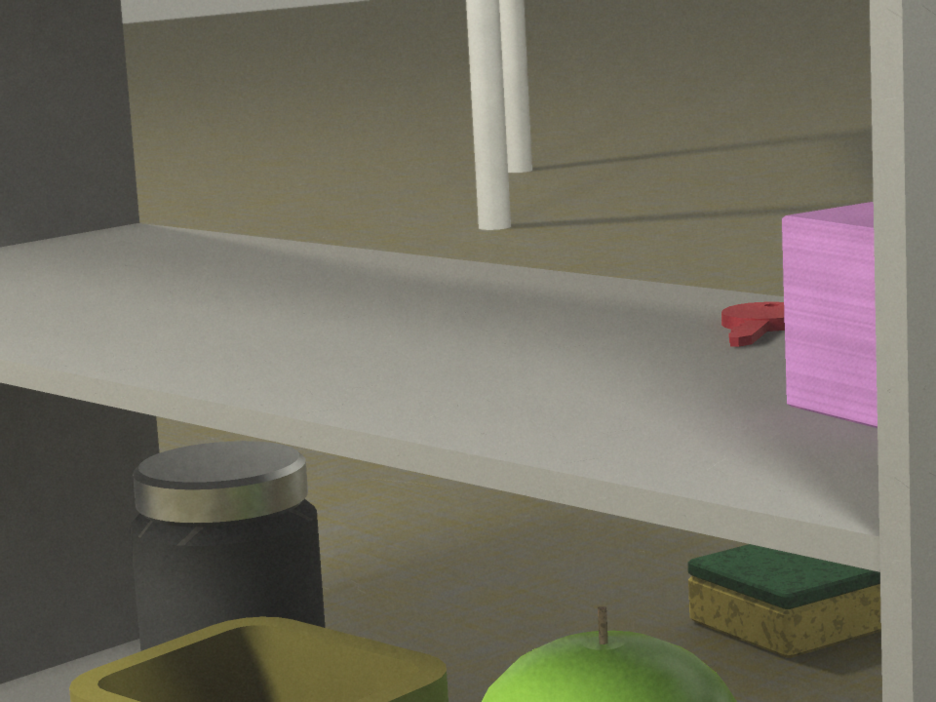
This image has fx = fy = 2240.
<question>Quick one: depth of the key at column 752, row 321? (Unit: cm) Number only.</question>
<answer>59.1</answer>
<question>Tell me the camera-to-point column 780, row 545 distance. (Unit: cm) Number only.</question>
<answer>42.3</answer>
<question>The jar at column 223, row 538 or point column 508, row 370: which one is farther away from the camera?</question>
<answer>jar at column 223, row 538</answer>
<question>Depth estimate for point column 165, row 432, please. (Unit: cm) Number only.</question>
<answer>125.1</answer>
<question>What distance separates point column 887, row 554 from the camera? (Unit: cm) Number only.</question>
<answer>40.4</answer>
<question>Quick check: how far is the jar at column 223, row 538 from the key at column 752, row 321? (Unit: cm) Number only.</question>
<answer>21.2</answer>
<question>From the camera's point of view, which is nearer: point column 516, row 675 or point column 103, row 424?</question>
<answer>point column 516, row 675</answer>
